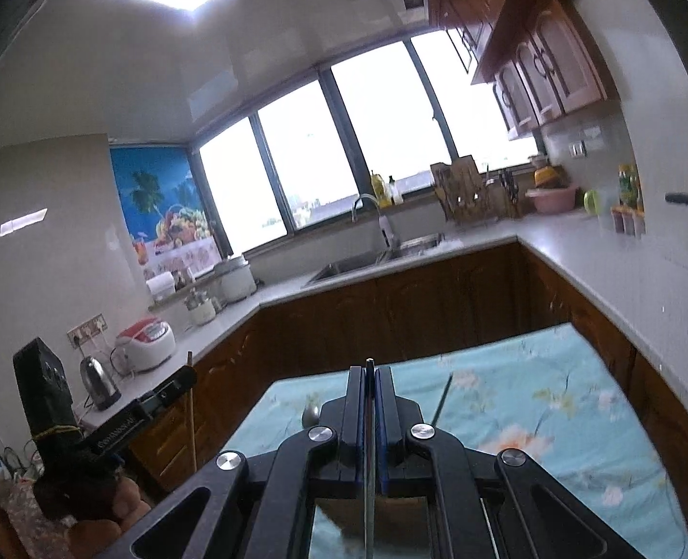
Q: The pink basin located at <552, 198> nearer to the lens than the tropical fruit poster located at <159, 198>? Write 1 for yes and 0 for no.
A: 1
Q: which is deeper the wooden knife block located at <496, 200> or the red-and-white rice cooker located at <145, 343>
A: The wooden knife block is the farther one.
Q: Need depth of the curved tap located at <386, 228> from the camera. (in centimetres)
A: 178.9 centimetres from the camera.
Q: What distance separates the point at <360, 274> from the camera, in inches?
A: Estimated at 58.4 inches.
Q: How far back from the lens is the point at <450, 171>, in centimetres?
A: That's 155.0 centimetres.
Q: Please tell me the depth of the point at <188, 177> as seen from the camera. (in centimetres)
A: Depth: 223.3 centimetres.
